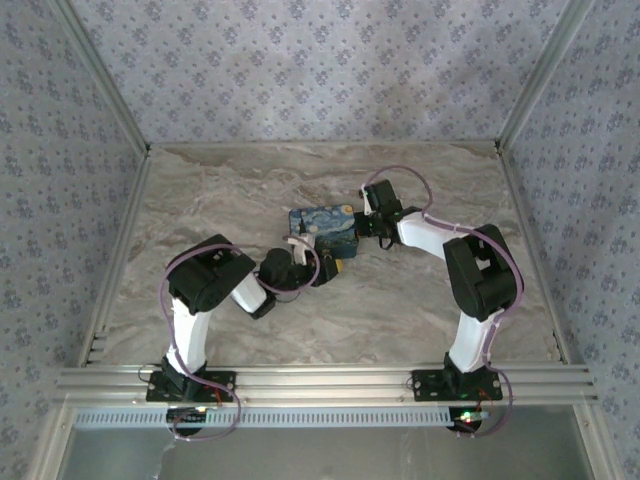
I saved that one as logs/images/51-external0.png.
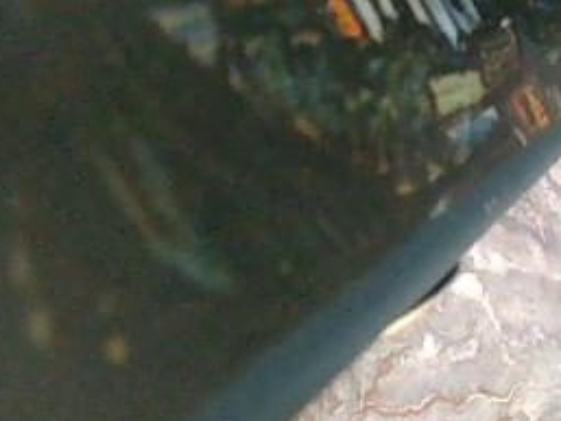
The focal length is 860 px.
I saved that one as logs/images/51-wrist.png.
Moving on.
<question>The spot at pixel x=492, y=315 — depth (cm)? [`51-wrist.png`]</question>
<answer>The camera is 21 cm from the spot at pixel x=492, y=315.</answer>
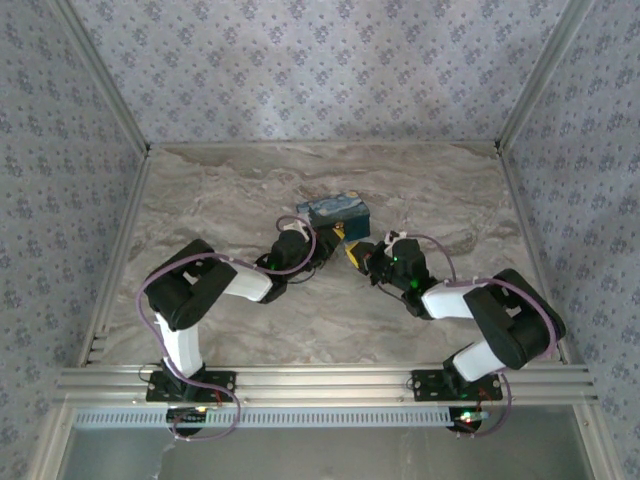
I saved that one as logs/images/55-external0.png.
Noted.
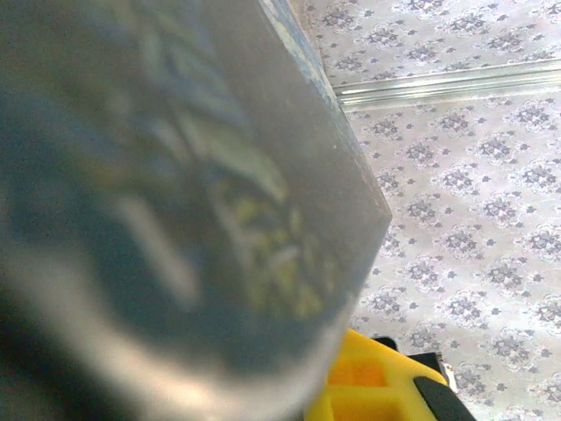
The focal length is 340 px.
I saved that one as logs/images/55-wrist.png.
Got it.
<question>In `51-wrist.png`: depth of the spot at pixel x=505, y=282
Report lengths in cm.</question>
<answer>Roughly 22 cm.</answer>
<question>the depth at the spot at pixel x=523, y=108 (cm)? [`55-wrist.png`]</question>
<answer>62 cm or so.</answer>
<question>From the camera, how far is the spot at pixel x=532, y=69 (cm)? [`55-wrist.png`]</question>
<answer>Close to 60 cm.</answer>
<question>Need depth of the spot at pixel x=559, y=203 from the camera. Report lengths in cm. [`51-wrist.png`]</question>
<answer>It's 27 cm away.</answer>
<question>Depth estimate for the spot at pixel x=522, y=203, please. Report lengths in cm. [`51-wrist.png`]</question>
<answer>Somewhere near 25 cm.</answer>
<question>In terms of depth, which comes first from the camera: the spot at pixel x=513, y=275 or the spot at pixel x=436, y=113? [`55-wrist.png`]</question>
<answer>The spot at pixel x=513, y=275 is the nearer one.</answer>
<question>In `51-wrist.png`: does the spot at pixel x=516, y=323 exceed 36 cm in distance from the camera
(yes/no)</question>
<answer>no</answer>
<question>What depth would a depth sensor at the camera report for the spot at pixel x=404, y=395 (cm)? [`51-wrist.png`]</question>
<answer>Somewhere near 17 cm.</answer>
